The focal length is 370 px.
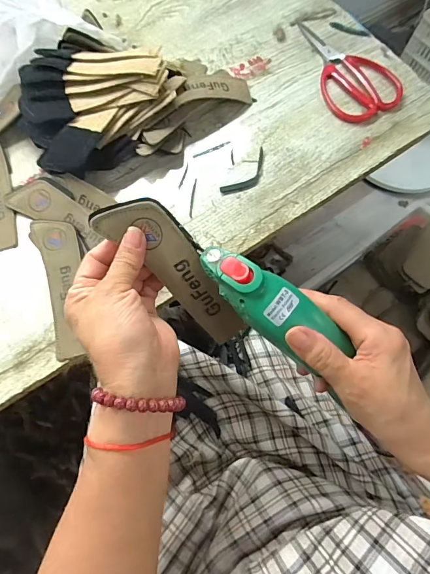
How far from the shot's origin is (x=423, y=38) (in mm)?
1123

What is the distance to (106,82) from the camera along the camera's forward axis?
1.375 feet

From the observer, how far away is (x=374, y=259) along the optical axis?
0.83 m

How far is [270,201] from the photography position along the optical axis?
437 mm

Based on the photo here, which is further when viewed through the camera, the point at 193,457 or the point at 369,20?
the point at 369,20

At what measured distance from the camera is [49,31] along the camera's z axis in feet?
1.65

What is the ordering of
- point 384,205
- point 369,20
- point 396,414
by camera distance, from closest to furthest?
point 396,414 < point 384,205 < point 369,20

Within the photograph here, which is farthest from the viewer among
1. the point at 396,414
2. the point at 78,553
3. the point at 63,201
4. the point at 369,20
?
the point at 369,20

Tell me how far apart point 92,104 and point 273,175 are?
8.81 inches

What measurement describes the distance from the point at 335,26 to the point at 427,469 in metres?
0.58

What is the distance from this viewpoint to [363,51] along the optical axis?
527mm

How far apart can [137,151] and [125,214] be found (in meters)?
0.19

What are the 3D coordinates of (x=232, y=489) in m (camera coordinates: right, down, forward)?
(0.018, 0.199, 0.366)

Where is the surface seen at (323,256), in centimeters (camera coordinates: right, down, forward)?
(28.9, -8.1, 99.7)

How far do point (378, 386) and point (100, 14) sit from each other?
61.4cm

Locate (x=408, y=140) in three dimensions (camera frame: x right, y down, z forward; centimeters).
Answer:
(24.1, -18.3, 46.4)

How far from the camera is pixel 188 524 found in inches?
13.29

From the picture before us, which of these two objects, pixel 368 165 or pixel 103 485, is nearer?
pixel 103 485

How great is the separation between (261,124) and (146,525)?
0.45 m

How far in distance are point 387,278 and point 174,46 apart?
2.023 feet

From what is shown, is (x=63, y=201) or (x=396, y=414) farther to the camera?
(x=63, y=201)

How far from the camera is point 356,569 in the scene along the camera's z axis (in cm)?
23.4

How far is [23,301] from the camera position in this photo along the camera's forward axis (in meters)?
0.39
